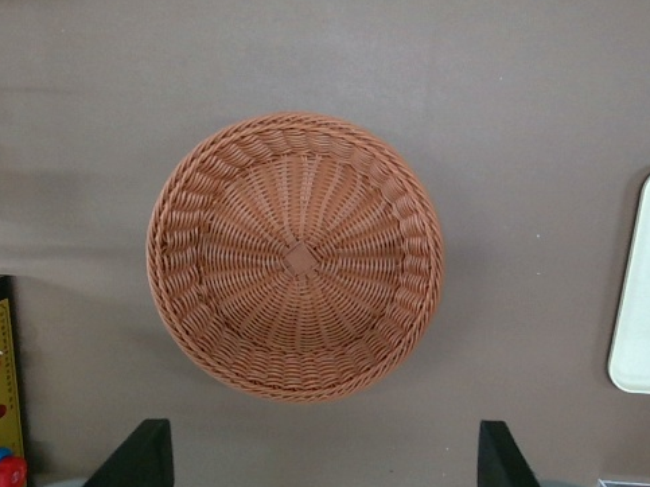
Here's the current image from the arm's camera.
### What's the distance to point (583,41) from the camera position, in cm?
~51.5 centimeters.

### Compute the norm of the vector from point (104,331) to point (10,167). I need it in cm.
~19.7 centimeters.

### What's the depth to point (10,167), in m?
~0.571 meters.

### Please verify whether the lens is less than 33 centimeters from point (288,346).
No.

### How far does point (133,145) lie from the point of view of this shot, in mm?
~560 millimeters.

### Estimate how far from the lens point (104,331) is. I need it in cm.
~59.8 centimeters.

